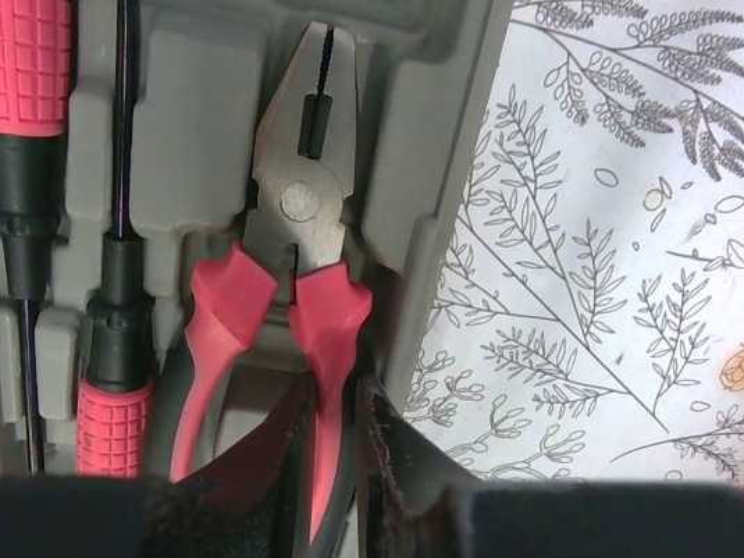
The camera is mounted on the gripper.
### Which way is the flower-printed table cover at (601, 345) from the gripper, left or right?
Right!

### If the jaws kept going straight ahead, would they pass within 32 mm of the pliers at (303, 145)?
No

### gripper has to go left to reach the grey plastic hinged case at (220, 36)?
Yes

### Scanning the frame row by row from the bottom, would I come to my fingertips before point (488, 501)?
No.

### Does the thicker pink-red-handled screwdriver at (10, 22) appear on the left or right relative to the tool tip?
From what I can see, left.

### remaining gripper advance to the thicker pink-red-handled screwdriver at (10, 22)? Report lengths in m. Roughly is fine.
0.03 m.

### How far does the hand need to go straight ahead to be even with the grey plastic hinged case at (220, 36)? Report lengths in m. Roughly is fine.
Close to 0.04 m.

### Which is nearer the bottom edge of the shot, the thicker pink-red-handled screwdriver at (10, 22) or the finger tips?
The finger tips are nearer the bottom of the shot than the thicker pink-red-handled screwdriver at (10, 22).

